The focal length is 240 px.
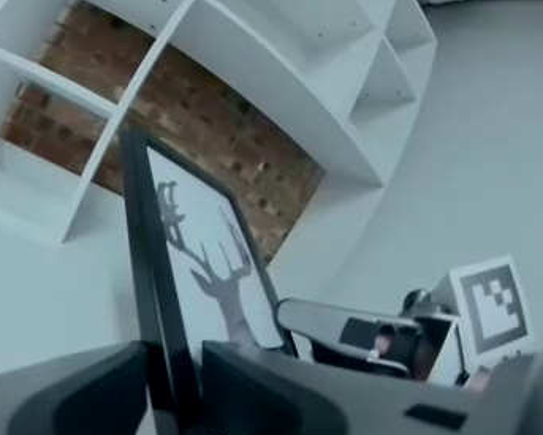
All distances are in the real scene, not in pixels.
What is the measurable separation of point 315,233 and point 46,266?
2.584 ft

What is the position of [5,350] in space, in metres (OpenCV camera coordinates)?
(-0.217, 0.122, 0.103)

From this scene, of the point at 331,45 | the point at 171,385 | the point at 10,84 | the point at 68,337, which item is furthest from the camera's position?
the point at 331,45

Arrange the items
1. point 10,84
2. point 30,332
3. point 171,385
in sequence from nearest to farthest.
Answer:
point 171,385 → point 30,332 → point 10,84

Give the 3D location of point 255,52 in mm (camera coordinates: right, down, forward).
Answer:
(-10, -330, 445)

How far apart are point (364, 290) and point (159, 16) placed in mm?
833

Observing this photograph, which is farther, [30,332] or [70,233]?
[70,233]

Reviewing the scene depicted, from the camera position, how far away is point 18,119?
36.1cm

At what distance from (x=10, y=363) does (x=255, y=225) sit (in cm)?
85.8

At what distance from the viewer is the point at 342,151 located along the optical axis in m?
0.708

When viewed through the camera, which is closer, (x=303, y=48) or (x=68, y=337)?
(x=68, y=337)

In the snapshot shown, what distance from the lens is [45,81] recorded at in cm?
23.8

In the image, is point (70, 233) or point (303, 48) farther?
point (303, 48)

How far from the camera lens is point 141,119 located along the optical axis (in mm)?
576

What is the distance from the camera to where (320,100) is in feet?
1.735

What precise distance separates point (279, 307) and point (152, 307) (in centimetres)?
11.3

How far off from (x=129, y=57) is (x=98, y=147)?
1.318ft

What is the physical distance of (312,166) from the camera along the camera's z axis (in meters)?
1.018

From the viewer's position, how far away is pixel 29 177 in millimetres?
370

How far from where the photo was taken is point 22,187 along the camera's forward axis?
12.74 inches

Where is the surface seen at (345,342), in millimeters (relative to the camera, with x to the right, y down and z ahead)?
(55, 83, 161)

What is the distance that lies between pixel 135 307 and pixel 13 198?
32.3 centimetres

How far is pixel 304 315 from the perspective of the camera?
7.05 inches
